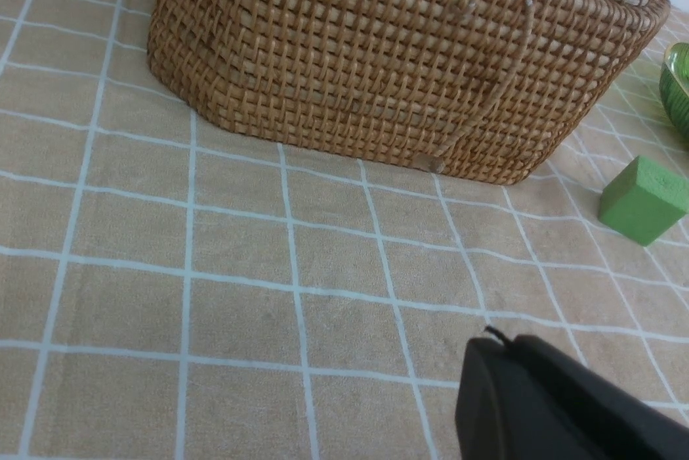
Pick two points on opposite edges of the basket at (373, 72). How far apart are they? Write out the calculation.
True span ~ 23.4 cm
Opposite edges: (164, 85), (609, 85)
Span in pixels = 609 - 164 = 445 px
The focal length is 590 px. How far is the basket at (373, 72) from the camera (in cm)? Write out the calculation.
Distance from the camera = focal length * true span / span in pixels = 590 * 23.4 / 445 = 31.0 cm
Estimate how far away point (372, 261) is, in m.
0.293
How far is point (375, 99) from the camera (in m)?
0.292
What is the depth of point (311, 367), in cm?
23.6
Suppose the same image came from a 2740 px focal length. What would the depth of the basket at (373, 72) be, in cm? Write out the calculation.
Distance from the camera = focal length * true span / span in pixels = 2740 * 23.4 / 445 = 144.1 cm
